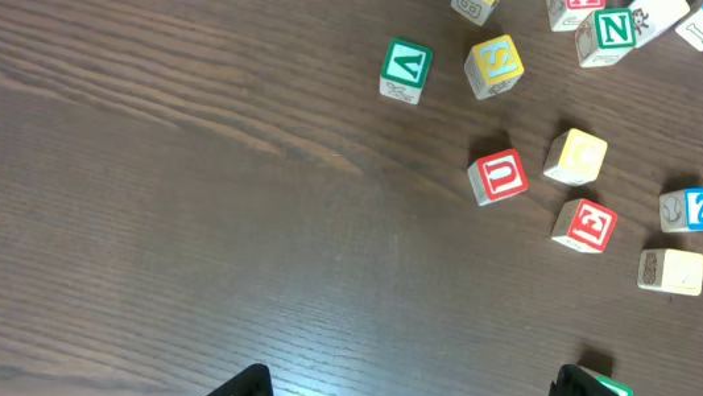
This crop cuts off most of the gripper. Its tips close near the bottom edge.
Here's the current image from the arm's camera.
Please give the horizontal and the vertical move that line up the jaws with the yellow-faced cube at (x=492, y=65).
[A] 6 cm to the left, 5 cm up [B] 6 cm to the right, 5 cm up [C] 6 cm to the right, 5 cm down [D] 6 cm to the left, 5 cm down
[B]
does the tool need to go right to center on the yellow cube at (x=672, y=269)
[A] Yes [B] No
[A]
How far does the arm still need to advance before the fingertips are even with the yellow-faced cube at (x=492, y=65)?
[A] 25 cm [B] 97 cm [C] 192 cm [D] 49 cm
[A]
